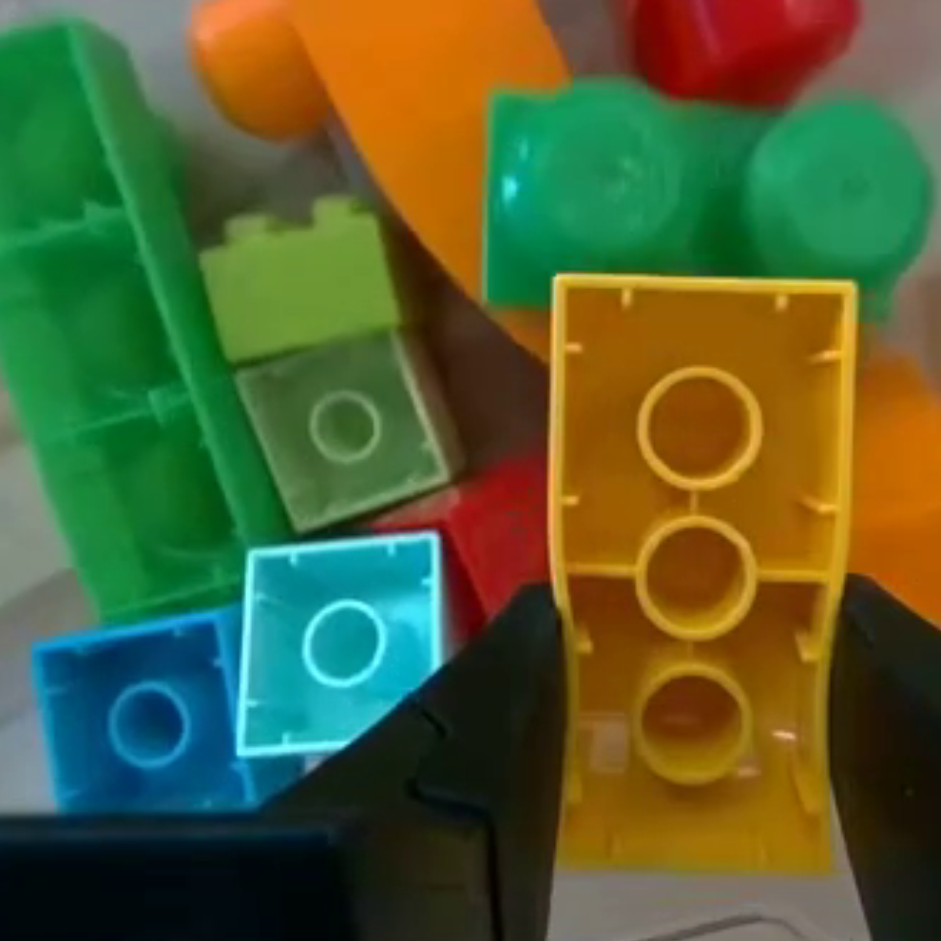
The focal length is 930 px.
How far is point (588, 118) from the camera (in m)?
0.117
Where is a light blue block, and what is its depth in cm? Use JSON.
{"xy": [346, 594], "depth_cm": 14.8}
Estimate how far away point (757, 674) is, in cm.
10.1
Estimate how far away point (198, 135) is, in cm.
18.7
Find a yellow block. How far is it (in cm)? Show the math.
Location: (700, 363)
Endpoints: (691, 869), (705, 279)
Span in the image = sqrt((705 - 691)^2 + (869 - 279)^2) = 590 px
Physical span ≈ 6.3 cm
Depth = focal length * physical span / span in the image = 930 * 6.3 / 590 = 9.9 cm
